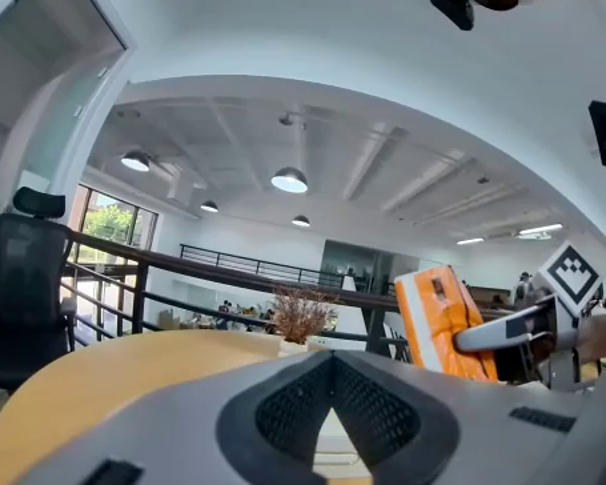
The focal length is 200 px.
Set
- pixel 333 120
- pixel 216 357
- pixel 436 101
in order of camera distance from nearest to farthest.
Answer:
1. pixel 216 357
2. pixel 436 101
3. pixel 333 120

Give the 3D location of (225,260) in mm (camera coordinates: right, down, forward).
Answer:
(-2114, 477, 5393)

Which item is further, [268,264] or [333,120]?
[268,264]

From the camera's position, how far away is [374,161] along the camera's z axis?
3489 mm

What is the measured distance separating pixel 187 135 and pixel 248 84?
3.213 metres

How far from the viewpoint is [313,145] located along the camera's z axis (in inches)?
134.32

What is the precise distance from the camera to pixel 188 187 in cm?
361.4

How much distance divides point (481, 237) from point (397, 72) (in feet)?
17.007

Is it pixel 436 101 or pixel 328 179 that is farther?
pixel 328 179

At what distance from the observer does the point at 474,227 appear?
4171 millimetres

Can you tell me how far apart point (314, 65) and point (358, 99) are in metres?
0.316

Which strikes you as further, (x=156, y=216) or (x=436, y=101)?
(x=156, y=216)

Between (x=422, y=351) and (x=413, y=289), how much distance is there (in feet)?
0.241

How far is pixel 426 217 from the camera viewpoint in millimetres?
4564

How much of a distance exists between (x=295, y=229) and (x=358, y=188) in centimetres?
197.2

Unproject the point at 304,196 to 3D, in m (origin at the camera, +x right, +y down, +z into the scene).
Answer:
(0.025, -1.251, 5.419)

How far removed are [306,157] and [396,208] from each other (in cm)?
256.7

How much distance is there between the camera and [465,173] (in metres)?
2.722

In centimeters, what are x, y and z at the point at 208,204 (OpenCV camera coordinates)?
(-234.8, -94.5, 482.3)

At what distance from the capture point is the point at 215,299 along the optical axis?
5.334m

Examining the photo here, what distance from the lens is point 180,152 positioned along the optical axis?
12.165 feet

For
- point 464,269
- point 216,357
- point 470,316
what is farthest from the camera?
point 464,269

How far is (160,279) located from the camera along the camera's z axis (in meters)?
4.598
